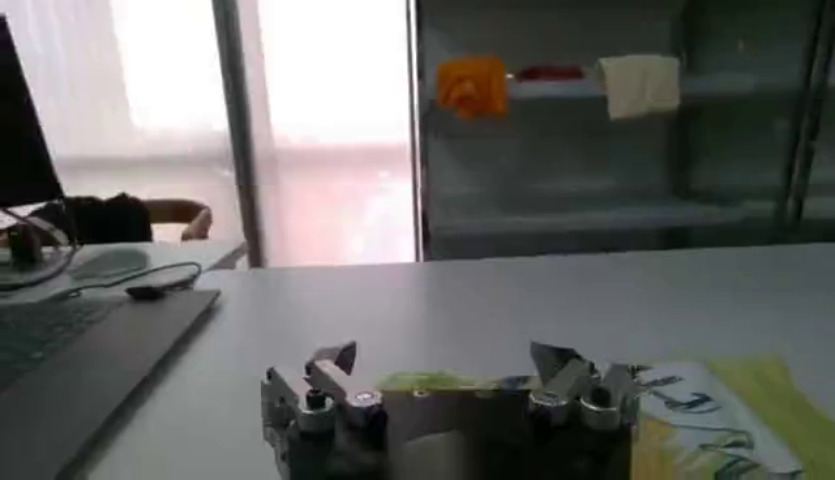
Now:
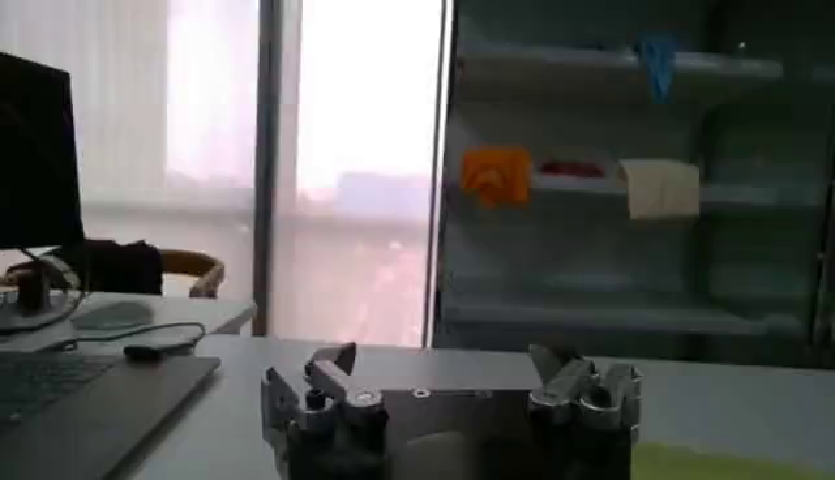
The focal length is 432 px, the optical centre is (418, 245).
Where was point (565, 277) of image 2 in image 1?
[550, 186]
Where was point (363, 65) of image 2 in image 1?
out of view
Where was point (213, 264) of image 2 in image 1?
[199, 208]
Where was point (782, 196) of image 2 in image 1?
[761, 81]
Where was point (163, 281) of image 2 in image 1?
[153, 229]
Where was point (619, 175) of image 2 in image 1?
[598, 75]
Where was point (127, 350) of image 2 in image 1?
[130, 291]
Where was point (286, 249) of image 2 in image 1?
[270, 187]
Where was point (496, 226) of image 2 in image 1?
[478, 141]
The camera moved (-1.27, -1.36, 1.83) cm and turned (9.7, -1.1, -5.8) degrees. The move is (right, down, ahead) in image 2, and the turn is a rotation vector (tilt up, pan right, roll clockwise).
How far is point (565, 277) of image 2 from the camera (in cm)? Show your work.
Match in image 1: (550, 186)
Lens distortion: small
With the camera's turn undone = (550, 186) rotated by (-9.7, 1.1, 5.8) degrees = (560, 273)
Parallax in x = 560 - 565 = -5 px, too small to triangulate
Estimated depth ≈ 153.9 cm
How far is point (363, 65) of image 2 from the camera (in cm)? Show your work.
Match in image 1: out of view, so can't triangulate
Estimated depth ≈ 169.5 cm
